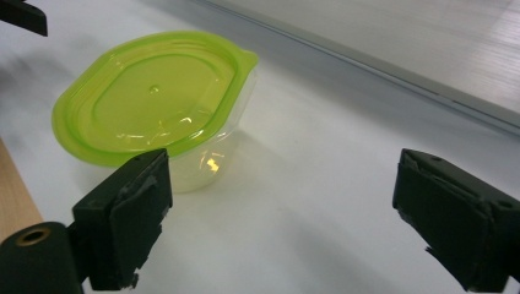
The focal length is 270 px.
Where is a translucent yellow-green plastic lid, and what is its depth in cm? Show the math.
Position in the image: (150, 99)
Edges: (53, 113), (243, 82)
Apparent size = sqrt((243 - 53)**2 + (113 - 82)**2) = 193 px
Real size ~ 11.6 cm
Distance from the camera = focal length * real size / apparent size = 270 * 11.6 / 193 = 16.2 cm
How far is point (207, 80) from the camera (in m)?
0.17
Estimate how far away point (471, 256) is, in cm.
6.5
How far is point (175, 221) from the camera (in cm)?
16.7
